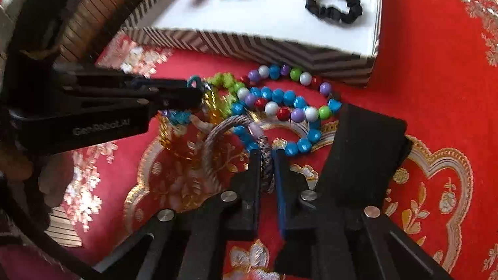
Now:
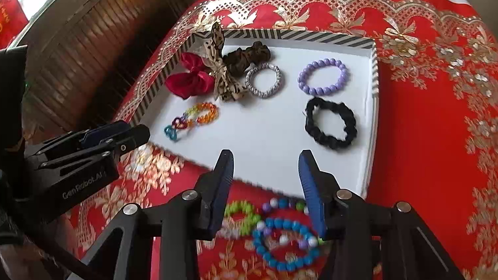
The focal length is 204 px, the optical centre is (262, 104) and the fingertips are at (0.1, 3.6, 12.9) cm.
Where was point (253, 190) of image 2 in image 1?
[242, 61]
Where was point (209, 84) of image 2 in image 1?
out of view
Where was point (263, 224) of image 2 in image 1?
[247, 90]
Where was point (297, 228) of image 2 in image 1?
[291, 98]
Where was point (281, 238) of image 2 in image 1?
[267, 105]
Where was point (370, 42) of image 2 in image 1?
out of view
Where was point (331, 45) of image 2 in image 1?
out of view
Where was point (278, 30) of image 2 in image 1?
out of view
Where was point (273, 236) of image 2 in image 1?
[257, 104]
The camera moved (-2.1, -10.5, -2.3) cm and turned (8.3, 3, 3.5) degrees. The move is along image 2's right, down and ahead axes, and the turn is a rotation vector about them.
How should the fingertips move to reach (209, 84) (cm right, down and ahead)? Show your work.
In image 1: out of view, so can't triangulate
Estimated depth ≈ 30.0 cm
Right of the camera ≈ -8.1 cm
Down from the camera ≈ -3.1 cm
Offset = (right, down, depth) - fingertips = (-8.1, -3.1, 30.0) - (0.1, 3.6, 12.9) = (-8.2, -6.7, 17.1) cm
Is that point where the fingertips would close? no
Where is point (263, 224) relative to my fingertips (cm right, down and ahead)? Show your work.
In image 1: (247, 90)
Lens distortion: too large to triangulate
Estimated depth ≈ 17.5 cm
Right of the camera ≈ 0.1 cm
Down from the camera ≈ 11.7 cm
Offset = (right, down, depth) - fingertips = (0.1, 11.7, 17.5) - (0.1, 3.6, 12.9) = (0.0, 8.1, 4.6) cm
Is that point where the fingertips would close? no
